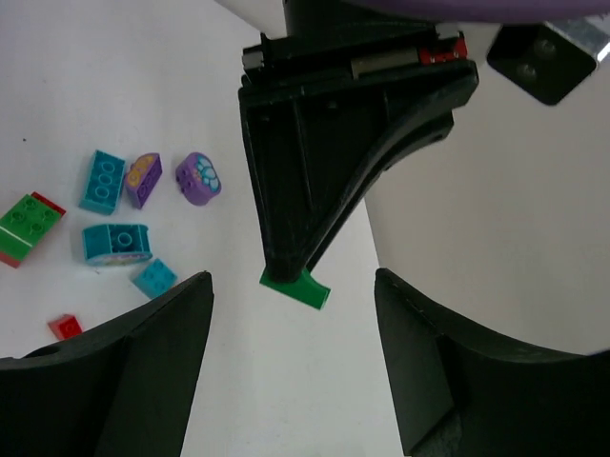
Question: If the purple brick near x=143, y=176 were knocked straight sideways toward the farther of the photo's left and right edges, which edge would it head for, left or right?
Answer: Right

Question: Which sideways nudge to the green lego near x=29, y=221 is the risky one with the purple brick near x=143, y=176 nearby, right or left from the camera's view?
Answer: Right

